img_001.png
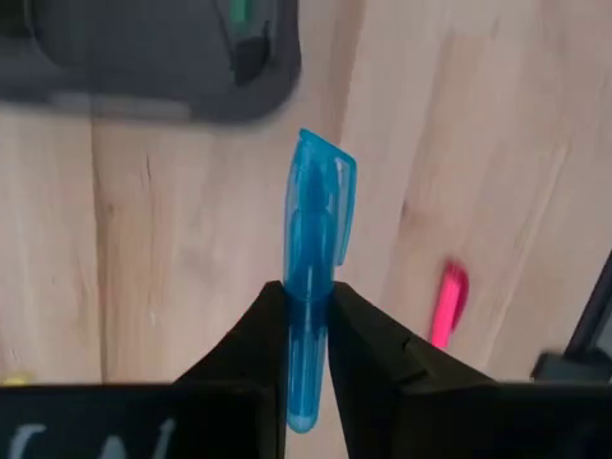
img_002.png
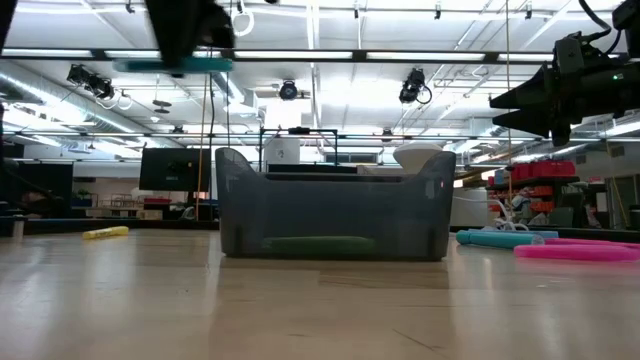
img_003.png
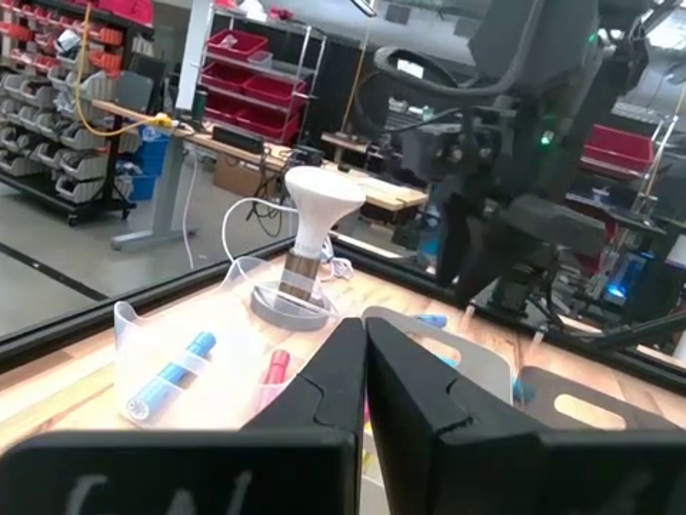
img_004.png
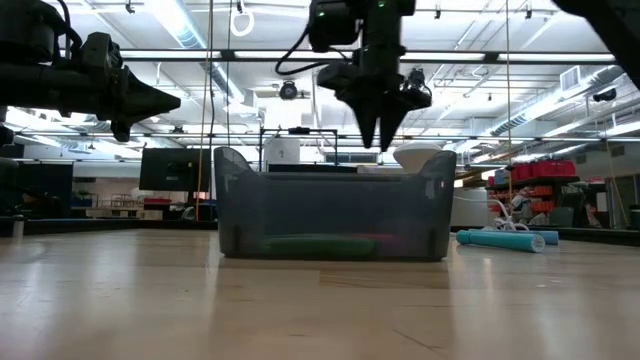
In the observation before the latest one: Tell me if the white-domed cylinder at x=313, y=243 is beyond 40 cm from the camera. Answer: Yes
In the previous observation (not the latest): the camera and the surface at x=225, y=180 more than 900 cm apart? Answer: No
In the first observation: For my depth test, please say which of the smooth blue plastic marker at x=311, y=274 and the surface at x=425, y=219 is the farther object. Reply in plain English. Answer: Farther: the surface at x=425, y=219
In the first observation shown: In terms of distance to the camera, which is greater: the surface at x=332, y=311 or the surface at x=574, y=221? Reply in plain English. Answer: It would be the surface at x=574, y=221.
